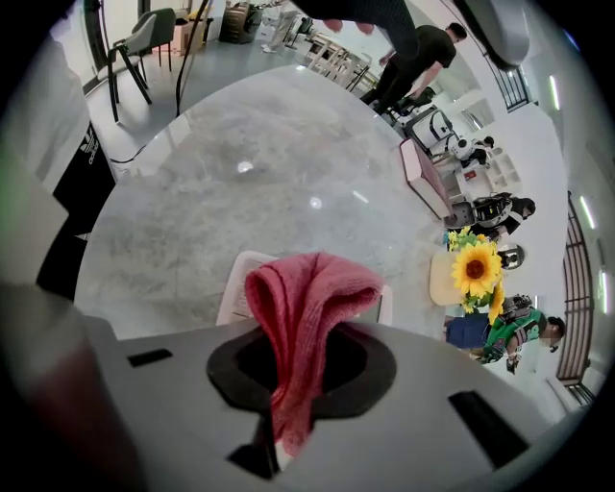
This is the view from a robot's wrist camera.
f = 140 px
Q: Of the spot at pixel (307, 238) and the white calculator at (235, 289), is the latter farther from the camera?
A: No.
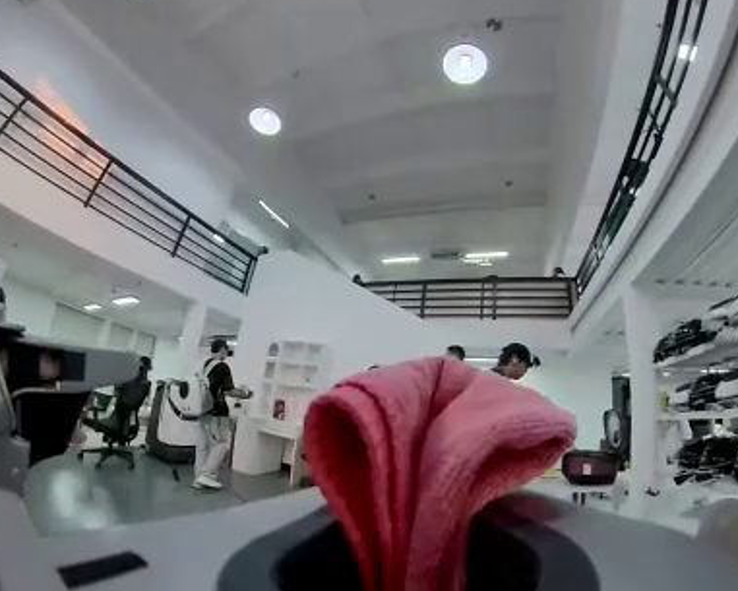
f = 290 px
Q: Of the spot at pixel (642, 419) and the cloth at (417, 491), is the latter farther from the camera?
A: No.
